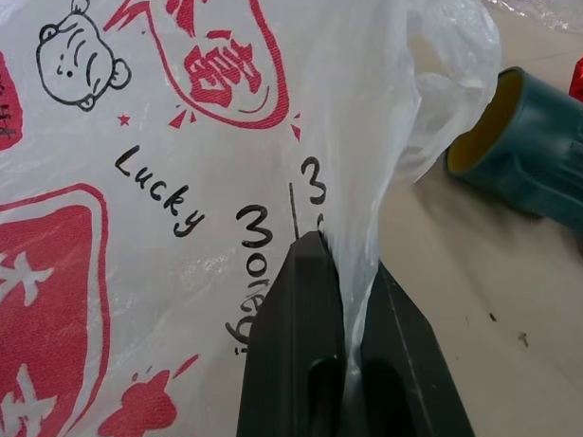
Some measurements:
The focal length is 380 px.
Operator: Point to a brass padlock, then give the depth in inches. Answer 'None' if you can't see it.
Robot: None
